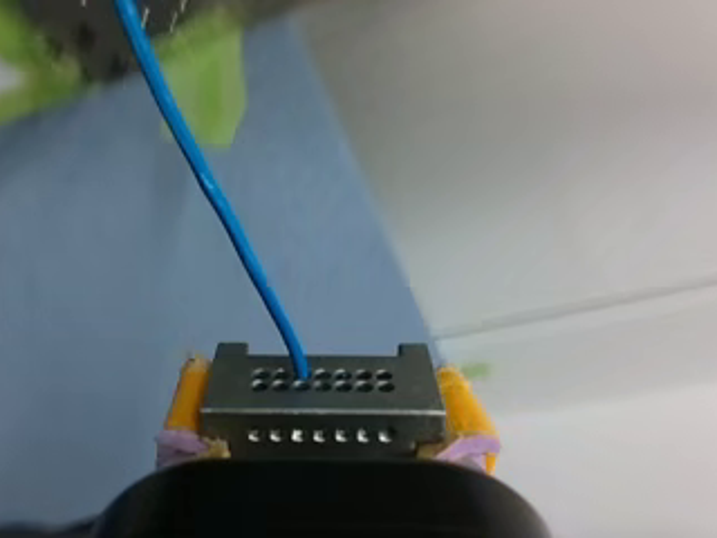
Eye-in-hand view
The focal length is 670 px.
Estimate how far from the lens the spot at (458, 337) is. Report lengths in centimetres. Close to 78.4 centimetres.
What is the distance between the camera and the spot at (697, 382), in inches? Depth: 33.5 inches.
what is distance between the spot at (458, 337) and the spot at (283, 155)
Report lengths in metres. About 0.300 metres apart.
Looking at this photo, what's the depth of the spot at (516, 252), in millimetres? Roughly 766 millimetres.
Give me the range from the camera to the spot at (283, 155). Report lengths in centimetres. About 63.9 centimetres.
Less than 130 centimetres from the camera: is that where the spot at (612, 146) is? Yes
